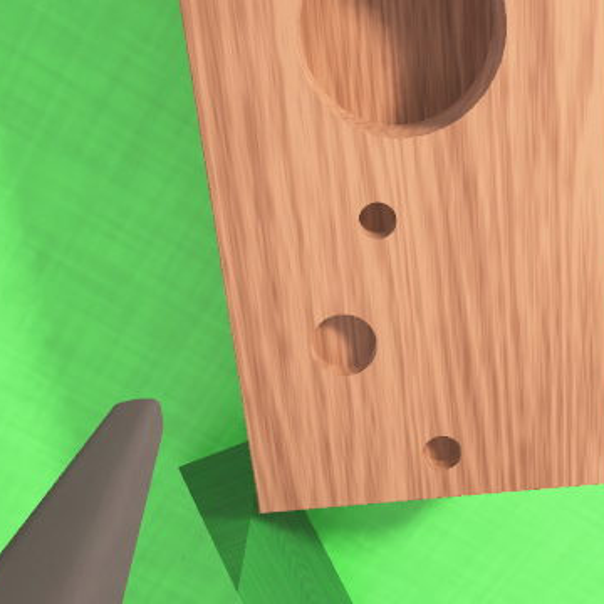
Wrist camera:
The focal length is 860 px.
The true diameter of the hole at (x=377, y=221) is 9 millimeters.
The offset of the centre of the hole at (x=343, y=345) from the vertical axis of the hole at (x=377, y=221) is 34 millimeters.
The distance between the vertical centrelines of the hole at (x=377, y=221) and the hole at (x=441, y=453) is 67 millimeters.
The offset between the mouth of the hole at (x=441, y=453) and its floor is 5 millimeters.
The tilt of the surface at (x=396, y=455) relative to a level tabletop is 0°.
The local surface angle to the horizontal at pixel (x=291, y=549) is 90°.
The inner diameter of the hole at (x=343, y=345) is 17 millimeters.
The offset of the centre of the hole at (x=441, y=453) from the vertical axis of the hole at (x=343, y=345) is 41 millimeters.
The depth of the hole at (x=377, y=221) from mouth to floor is 6 millimeters.
